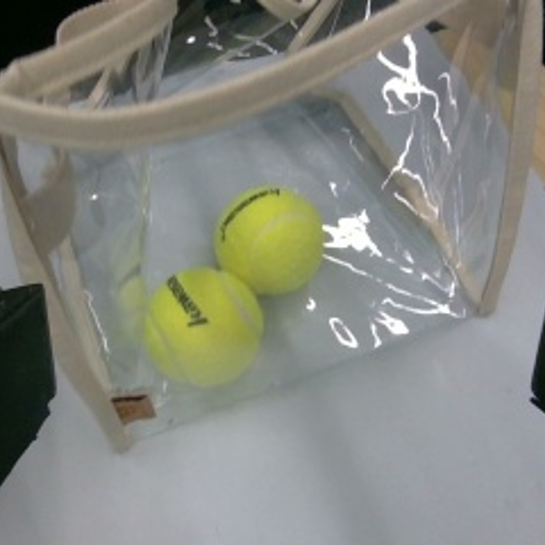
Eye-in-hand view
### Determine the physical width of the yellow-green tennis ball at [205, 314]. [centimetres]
6.2 cm or so.

